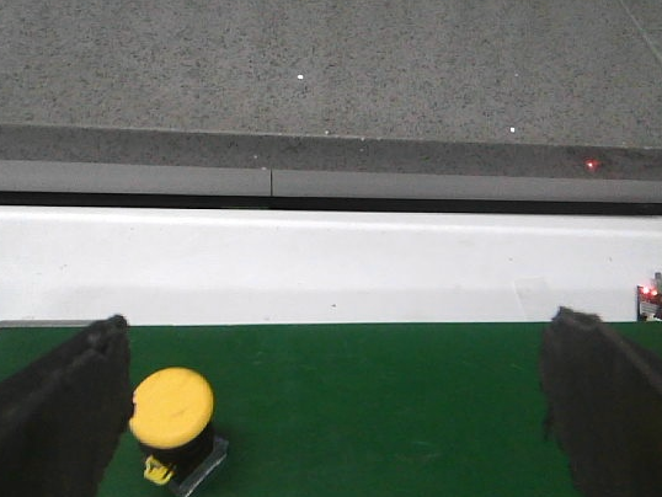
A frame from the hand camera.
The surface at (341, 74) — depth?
53.2 centimetres
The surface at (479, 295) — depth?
50.1 centimetres
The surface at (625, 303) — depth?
50.7 centimetres
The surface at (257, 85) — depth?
51.3 centimetres
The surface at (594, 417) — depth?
8.9 centimetres
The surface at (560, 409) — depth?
9.9 centimetres
